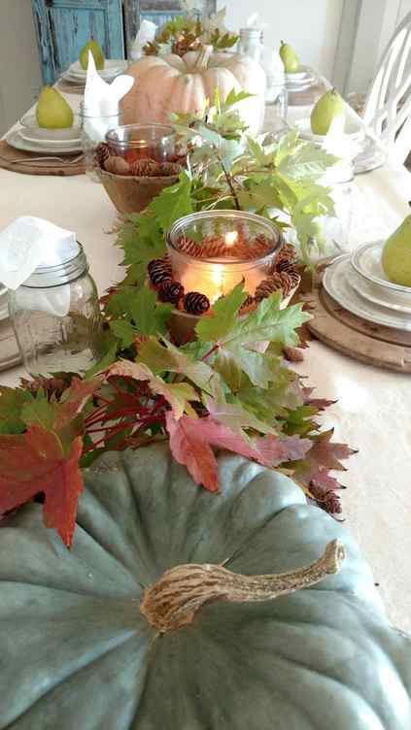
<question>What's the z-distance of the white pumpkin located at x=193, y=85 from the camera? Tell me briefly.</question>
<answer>Roughly 220 cm.</answer>
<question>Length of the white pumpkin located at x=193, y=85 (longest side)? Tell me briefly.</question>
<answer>I'd put the white pumpkin located at x=193, y=85 at 35 cm.</answer>
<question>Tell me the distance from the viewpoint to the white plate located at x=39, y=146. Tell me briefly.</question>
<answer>I'd say 240 cm.</answer>
